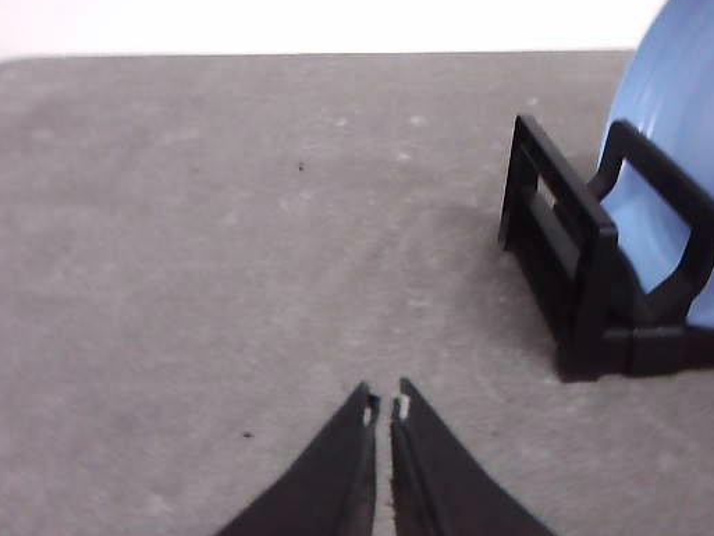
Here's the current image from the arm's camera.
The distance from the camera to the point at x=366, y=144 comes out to 49.5 cm.
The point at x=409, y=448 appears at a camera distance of 9.6 cm.
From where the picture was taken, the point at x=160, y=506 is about 23.7 cm away.
